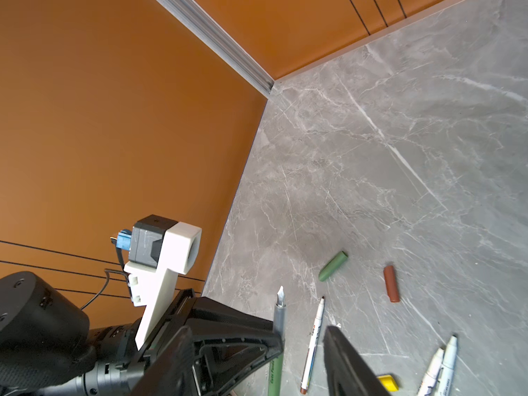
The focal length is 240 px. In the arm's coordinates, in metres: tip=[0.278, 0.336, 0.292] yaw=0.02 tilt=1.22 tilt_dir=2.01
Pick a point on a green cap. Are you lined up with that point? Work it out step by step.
Green cap: pixel (333, 266)
Going straight down, the gripper lands at: (444, 351)
Error right in the picture ≈ -0.108 m
Error up in the picture ≈ 0.111 m
Picture right, in the arm's axes = (cos(yaw), sin(yaw)) = (cos(0.02), sin(0.02)) = (1.000, 0.020)
Picture up, in the arm's axes = (-sin(yaw), cos(yaw)) = (-0.020, 1.000)
Move = error right × picture right + error up × picture up = -0.108 × (1.000, 0.020) + 0.111 × (-0.020, 1.000) = (-0.110, 0.109) m
Goal = tip + move = (0.278, 0.336) + (-0.110, 0.109) = (0.168, 0.445) m
Distance to move = √((-0.110)² + 0.109²) = 0.155 m
Lined up (within 0.02 m)? 0.155 ≥ 0.02, so no
